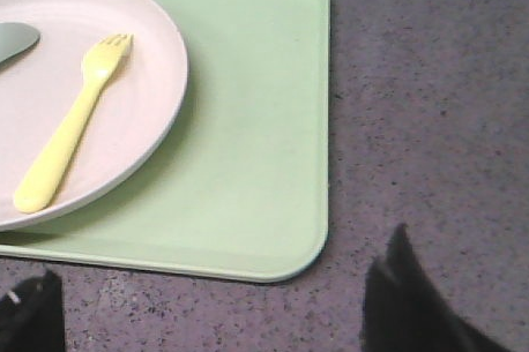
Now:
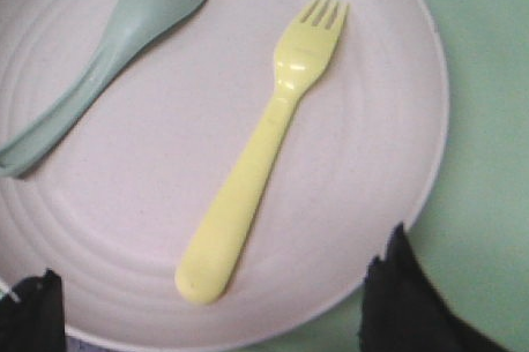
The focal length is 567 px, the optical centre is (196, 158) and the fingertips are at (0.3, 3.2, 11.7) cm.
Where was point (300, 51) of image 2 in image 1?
[99, 59]
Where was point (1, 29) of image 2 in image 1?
out of view
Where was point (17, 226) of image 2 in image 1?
out of view
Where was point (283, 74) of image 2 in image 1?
[90, 75]
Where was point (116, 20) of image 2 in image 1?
out of view
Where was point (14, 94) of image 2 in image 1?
out of view
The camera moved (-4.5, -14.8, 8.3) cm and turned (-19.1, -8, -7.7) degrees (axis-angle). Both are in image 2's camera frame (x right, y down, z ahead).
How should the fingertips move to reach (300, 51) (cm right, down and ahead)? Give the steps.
Match in image 1: (99, 59)
Lens distortion: small
Corrected for the turn = (99, 59) rotated by (19.1, 8, 7.7) degrees = (202, -162)
Shift in y = -162 - 51 = -213 px
Pixels from centre = -162 - 158 = -320 px
Depth = (focal length * move down - pixels from centre * move ahead) / shift = (567 * (-14.8) - (-320) * 8.3) / (-213) = (-8391.6 - (-2656)) / (-213) = -5735.6 / (-213) = 26.9 cm
Right of the camera = (x - centre x) * depth / focal length = (300 - 196) * 26.9 / 567 = 4.9 cm
Down from the camera = (y - centre y) * depth / focal length = (51 - 158) * 26.9 / 567 = -5.1 cm
From the fingertips = (right, down, depth) - fingertips = (4.9, -5.1, 26.9) - (0.3, 3.2, 11.7) = (4.6, -8.3, 15.2) cm
If I closed now, would that point be between the fingertips? no
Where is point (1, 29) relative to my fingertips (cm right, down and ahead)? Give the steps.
Match in image 1: out of view, so can't triangulate
Estimated depth: about 28.5 cm
Right of the camera = (x - centre x) * depth / focal length = (1 - 196) * 28.5 / 567 = -9.8 cm
Down from the camera = (y - centre y) * depth / focal length = (29 - 158) * 28.5 / 567 = -6.5 cm
From the fingertips = (right, down, depth) - fingertips = (-9.8, -6.5, 28.5) - (0.3, 3.2, 11.7) = (-10.1, -9.7, 16.8) cm
If I closed now, would that point be between the fingertips? no
